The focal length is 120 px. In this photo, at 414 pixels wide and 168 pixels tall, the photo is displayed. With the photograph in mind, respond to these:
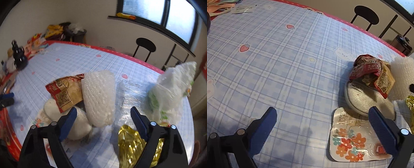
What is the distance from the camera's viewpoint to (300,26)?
13.60 inches

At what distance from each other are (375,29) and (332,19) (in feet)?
3.743

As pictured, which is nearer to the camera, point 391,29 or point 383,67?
point 383,67

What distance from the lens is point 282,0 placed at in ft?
1.419

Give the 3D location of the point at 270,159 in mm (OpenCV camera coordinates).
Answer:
(-67, 120, 146)

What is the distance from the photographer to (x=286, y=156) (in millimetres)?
156

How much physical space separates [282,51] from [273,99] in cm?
12.4

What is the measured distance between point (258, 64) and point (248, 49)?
0.060m

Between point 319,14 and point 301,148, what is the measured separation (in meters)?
0.497

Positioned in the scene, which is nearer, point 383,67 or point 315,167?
point 315,167

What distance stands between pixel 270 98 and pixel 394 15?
1.604 meters

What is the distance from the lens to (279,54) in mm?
258

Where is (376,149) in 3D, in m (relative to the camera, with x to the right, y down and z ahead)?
(0.131, 0.141, 0.181)

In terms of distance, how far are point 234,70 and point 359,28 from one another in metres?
0.536

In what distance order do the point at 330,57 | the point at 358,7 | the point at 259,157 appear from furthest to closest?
the point at 358,7
the point at 330,57
the point at 259,157

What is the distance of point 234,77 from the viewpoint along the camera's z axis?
198mm

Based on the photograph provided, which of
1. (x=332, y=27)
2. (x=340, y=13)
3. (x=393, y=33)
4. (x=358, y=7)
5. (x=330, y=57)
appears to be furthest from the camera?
(x=393, y=33)

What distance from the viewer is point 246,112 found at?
175 mm

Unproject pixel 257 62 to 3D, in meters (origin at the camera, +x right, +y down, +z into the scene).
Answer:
(-0.118, -0.046, 0.232)

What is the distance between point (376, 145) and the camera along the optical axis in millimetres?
187

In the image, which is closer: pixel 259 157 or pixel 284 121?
pixel 259 157

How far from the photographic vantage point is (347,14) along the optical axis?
3.538 feet

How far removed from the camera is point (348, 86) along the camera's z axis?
9.18 inches
